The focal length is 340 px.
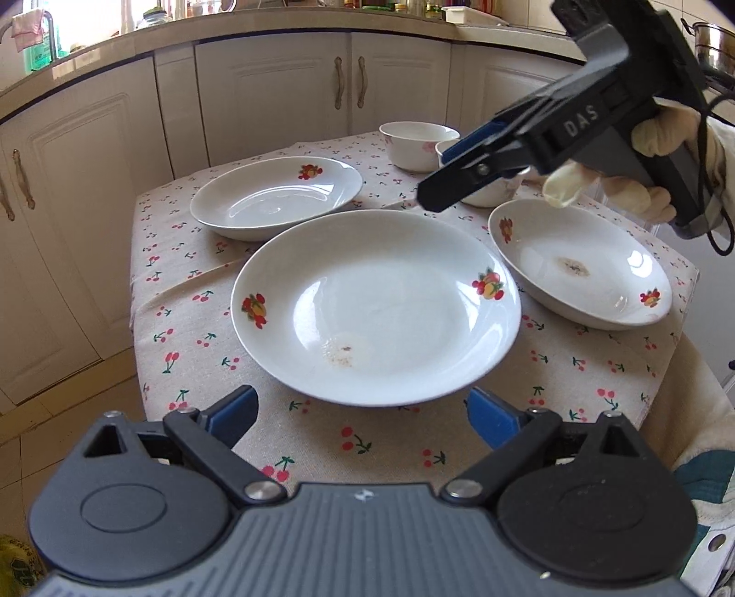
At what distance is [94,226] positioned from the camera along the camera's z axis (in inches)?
22.19

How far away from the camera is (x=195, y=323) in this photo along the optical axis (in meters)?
0.228

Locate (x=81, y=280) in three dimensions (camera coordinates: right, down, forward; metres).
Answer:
(-0.664, -0.068, 0.600)

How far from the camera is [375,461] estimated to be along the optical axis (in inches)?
6.22

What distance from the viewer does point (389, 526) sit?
0.048m

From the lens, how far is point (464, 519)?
5.0 centimetres

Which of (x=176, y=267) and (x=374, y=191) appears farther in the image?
(x=374, y=191)

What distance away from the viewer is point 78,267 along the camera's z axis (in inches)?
22.81

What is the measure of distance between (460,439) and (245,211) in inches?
12.54

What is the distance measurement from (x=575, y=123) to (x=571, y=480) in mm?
115

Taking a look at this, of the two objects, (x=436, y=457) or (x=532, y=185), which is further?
(x=532, y=185)

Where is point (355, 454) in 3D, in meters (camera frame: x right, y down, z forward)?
(-0.005, 0.073, 0.161)

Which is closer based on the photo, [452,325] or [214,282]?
[452,325]

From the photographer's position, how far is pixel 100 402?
29.69 inches

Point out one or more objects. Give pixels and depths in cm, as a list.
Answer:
- cherry tablecloth (183, 322): 22.8 cm

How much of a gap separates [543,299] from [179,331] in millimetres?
258

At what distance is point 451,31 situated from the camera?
71.9cm

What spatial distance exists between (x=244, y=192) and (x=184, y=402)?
0.906 feet
